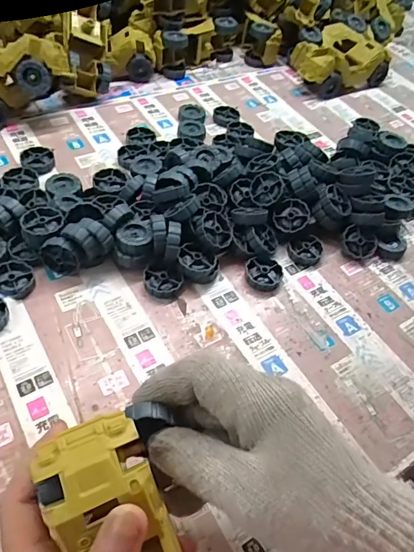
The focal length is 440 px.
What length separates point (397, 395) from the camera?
39.9 cm

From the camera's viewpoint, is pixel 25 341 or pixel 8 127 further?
pixel 8 127

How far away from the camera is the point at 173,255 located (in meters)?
0.432

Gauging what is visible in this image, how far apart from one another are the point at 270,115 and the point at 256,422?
544mm

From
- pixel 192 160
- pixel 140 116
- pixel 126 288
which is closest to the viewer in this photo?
pixel 126 288

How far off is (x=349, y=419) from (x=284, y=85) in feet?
1.866

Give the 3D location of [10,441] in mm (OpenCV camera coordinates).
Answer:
(-148, 125, 334)

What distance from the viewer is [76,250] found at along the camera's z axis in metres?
0.417

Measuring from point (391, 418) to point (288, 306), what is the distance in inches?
5.41

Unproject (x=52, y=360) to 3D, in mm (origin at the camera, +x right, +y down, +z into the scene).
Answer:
(-133, 73, 380)

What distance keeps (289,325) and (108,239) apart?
194 millimetres

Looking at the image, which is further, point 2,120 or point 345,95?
point 345,95

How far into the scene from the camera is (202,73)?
72.2 centimetres

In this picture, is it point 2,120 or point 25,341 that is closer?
point 25,341

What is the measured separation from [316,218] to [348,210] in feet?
0.125

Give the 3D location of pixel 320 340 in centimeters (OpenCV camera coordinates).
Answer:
(11.0, 6.2, 42.7)

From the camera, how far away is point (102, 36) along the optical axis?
2.045 ft

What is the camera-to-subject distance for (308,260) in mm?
481

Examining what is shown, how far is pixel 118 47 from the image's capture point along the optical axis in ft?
2.119

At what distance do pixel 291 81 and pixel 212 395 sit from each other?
662 mm

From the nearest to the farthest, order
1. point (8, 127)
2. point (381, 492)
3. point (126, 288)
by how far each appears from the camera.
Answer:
point (381, 492), point (126, 288), point (8, 127)

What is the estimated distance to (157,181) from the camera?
0.493m

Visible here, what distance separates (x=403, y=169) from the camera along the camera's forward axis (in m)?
0.572
